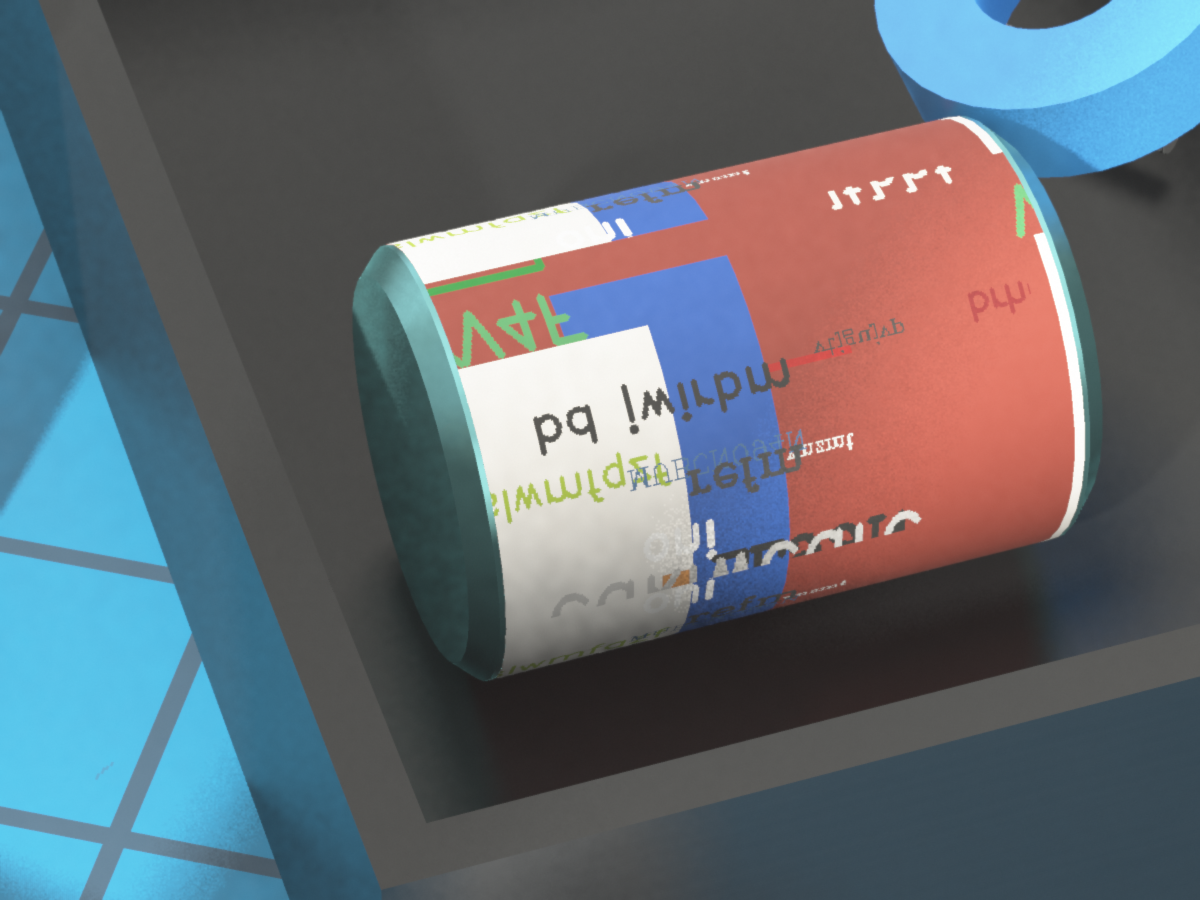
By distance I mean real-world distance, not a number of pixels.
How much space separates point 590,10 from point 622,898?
0.901 ft

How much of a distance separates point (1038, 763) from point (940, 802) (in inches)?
0.62

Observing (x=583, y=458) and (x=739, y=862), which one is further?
(x=583, y=458)

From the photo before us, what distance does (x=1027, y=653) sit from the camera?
0.734 m

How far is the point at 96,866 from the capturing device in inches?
27.78

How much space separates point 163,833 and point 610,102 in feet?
0.640

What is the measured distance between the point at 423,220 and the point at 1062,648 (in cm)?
15.6

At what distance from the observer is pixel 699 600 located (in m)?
0.704

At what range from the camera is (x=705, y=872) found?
62.8 cm

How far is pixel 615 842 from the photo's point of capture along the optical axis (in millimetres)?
616

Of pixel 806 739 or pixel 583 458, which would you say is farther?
pixel 583 458

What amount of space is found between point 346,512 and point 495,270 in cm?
8.1

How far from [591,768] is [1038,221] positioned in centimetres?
11.7

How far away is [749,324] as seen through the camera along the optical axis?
2.266 feet

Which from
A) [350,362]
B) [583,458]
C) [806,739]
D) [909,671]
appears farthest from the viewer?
[350,362]

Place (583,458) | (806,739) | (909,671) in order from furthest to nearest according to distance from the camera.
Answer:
(909,671) > (583,458) > (806,739)

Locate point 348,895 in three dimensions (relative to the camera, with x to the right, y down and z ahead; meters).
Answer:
(-0.037, 0.066, 0.637)

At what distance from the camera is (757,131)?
2.720ft

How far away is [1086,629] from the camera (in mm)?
738

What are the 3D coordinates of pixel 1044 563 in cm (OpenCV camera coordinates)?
(7.7, 2.0, 74.9)

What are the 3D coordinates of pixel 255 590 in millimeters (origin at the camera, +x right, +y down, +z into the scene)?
(-52, 21, 657)

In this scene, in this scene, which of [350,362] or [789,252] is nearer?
[789,252]

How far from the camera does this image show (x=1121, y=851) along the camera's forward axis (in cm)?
65.9
